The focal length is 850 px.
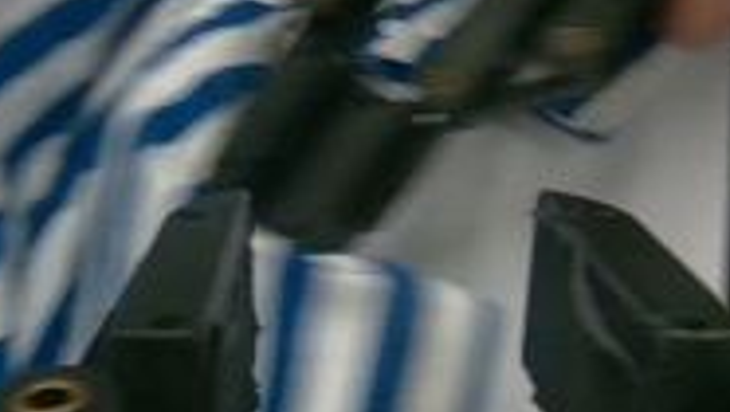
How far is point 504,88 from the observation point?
150 mm

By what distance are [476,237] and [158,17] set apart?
93 millimetres

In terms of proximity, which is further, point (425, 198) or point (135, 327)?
point (425, 198)

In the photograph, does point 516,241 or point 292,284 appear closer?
point 292,284

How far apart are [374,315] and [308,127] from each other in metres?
0.044

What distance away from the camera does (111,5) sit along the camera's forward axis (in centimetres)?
19.0

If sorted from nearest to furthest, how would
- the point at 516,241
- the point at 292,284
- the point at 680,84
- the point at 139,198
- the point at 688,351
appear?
the point at 688,351 < the point at 292,284 < the point at 139,198 < the point at 516,241 < the point at 680,84

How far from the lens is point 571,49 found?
0.470 ft

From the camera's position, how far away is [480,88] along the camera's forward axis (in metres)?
0.149

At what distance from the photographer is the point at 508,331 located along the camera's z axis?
178 mm

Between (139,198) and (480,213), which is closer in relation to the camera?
(139,198)

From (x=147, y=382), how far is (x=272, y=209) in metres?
0.087

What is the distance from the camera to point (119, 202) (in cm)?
16.3

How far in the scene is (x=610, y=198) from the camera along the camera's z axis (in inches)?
8.08

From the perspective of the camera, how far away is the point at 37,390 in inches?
2.90

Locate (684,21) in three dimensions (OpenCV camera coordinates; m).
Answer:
(0.051, -0.029, 0.142)

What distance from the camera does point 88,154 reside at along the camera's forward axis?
0.590ft

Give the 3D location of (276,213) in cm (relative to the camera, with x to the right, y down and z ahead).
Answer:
(-1.6, 0.2, 15.7)

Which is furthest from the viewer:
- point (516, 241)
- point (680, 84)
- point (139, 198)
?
point (680, 84)

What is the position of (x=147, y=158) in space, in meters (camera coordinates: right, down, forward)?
(-0.041, -0.009, 0.161)

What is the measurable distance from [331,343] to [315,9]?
0.219 ft

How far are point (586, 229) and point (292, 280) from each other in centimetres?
5.2

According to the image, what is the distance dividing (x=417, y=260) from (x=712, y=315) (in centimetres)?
11.2
